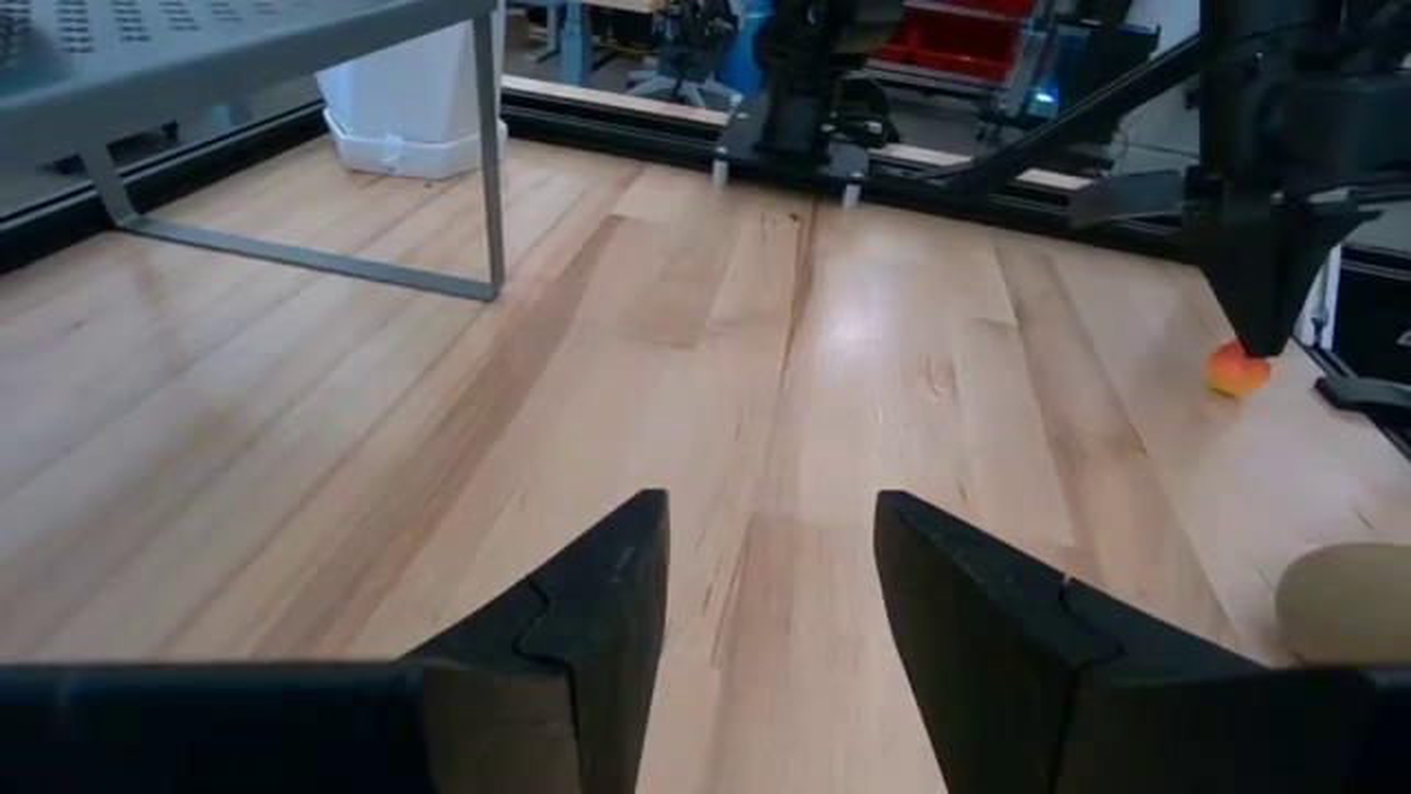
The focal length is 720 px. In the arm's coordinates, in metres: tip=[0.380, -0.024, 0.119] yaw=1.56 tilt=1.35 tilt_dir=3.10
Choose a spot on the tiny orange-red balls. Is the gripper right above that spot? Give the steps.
Tiny orange-red balls: at (1235, 369)
Spot straight below the gripper: below the image
Gap right in the image: about 0.301 m
Gap up in the image: about 0.266 m
Image right, in the arm's axes = (cos(yaw), sin(yaw)) = (cos(1.56), sin(1.56)) = (0.011, 1.000)
Image up, in the arm's axes = (-sin(yaw), cos(yaw)) = (-1.000, 0.011)
Move = gap right * image right + gap up * image up = 0.301 * (0.011, 1.000) + 0.266 * (-1.000, 0.011) = (-0.263, 0.304) m
Target = tip + move = (0.380, -0.024) + (-0.263, 0.304) = (0.117, 0.280) m
Distance to move = sqrt((-0.263)^2 + 0.304^2) = 0.402 m
Lined up (within 0.02 m)? 0.402 >= 0.02, so no
